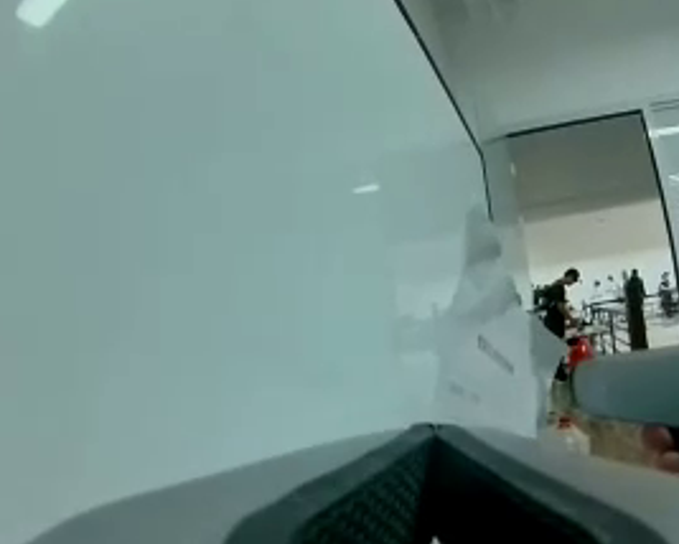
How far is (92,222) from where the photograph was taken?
0.123 m

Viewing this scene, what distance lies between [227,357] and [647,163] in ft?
7.951

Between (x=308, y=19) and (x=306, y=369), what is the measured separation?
24.1 centimetres

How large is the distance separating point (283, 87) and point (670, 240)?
2190 mm

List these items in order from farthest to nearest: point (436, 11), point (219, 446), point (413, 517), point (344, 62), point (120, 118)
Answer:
point (436, 11) > point (344, 62) > point (219, 446) > point (120, 118) > point (413, 517)

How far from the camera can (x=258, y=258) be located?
0.635 ft

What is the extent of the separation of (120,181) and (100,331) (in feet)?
0.171

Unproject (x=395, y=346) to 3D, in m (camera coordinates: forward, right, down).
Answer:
(0.324, 0.046, 0.065)

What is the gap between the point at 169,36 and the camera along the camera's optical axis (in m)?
0.149

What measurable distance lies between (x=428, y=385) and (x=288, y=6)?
0.356 m

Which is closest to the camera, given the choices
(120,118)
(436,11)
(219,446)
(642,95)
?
(120,118)

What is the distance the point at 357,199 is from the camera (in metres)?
0.293

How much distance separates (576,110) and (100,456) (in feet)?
7.961

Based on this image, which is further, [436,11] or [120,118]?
[436,11]

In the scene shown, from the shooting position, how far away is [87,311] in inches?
4.69

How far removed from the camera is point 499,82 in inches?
81.05

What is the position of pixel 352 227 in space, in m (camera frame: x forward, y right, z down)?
(0.282, 0.009, -0.033)

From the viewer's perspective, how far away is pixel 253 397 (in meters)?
0.178

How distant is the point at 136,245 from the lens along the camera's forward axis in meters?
0.137

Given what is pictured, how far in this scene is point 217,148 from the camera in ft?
0.571

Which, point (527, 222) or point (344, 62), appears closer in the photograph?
point (344, 62)

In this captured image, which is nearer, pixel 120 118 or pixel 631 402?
pixel 631 402

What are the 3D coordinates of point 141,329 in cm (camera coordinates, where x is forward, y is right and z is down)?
(13.5, -7.1, 2.1)
